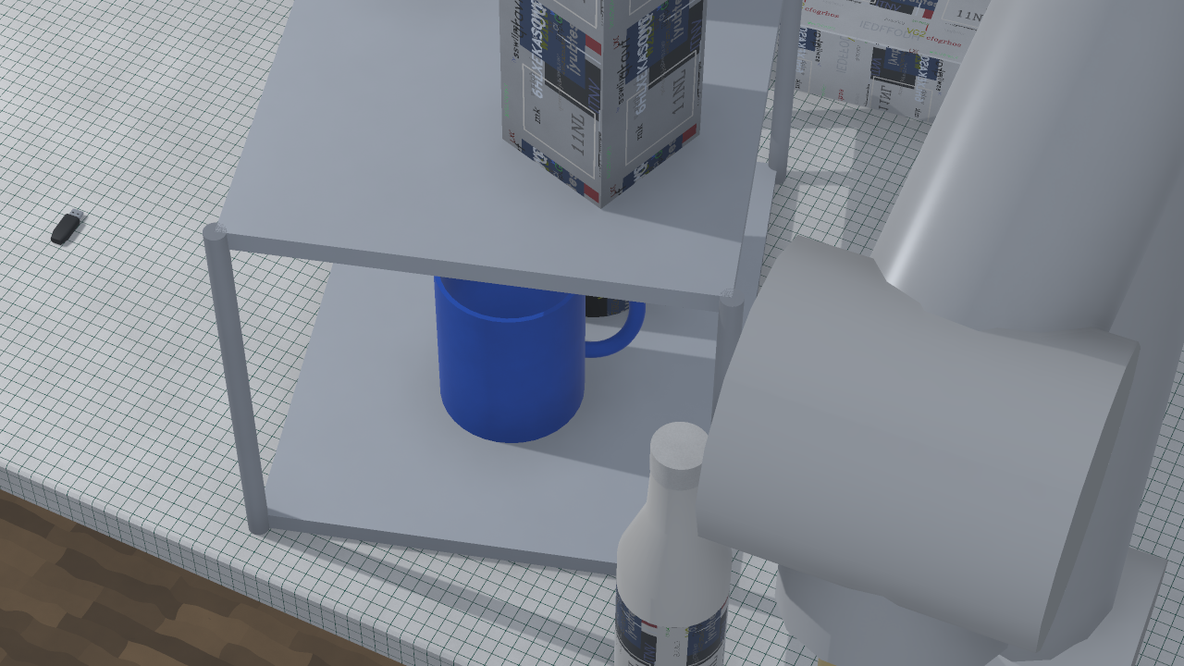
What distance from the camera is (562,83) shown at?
1314 mm

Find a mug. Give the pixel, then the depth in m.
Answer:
(516,356), 1.506 m

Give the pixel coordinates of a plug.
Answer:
(67,227)

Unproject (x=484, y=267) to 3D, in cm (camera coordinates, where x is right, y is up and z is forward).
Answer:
(-5.5, 3.3, 133.3)

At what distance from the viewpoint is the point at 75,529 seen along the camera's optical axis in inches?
95.60

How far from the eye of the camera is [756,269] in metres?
1.658

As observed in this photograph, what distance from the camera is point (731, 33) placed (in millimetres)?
1443

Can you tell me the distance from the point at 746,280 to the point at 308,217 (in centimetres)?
38.8

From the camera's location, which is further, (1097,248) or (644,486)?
(644,486)

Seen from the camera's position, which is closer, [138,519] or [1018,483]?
[1018,483]

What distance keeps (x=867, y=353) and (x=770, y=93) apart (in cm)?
95.4

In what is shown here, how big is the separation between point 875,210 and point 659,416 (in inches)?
9.17

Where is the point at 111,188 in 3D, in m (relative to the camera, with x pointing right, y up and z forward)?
(-0.315, 0.095, 1.717)

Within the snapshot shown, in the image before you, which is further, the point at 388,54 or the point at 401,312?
the point at 401,312

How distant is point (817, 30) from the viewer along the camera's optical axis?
1732mm

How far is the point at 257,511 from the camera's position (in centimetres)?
152.1

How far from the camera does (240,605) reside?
237.5 centimetres

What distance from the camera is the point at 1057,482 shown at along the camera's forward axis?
0.818 m

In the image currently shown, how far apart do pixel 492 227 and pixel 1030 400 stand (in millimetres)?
560
